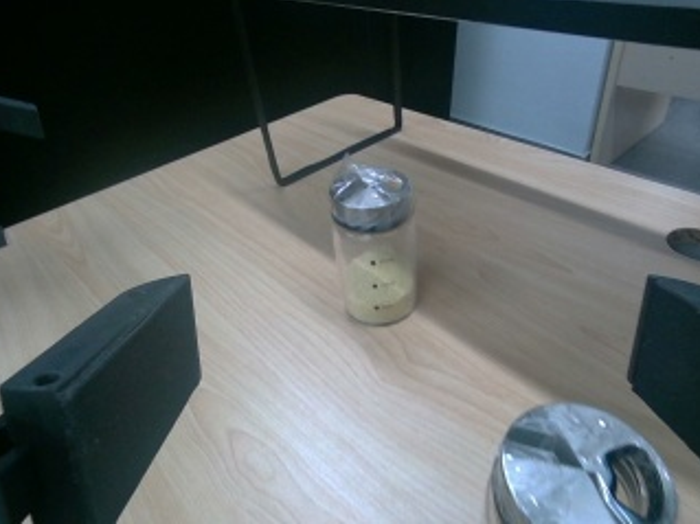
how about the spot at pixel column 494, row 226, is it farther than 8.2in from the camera Yes
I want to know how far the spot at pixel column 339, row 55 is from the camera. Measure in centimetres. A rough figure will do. It's 90cm away.
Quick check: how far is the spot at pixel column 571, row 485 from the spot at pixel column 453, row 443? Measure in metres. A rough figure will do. Close to 0.15m.
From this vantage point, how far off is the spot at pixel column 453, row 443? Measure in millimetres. The depth is 308mm.
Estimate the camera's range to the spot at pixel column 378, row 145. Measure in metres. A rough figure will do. The camera is 0.68m from the spot at pixel column 378, row 145.
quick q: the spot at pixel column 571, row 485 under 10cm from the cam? No
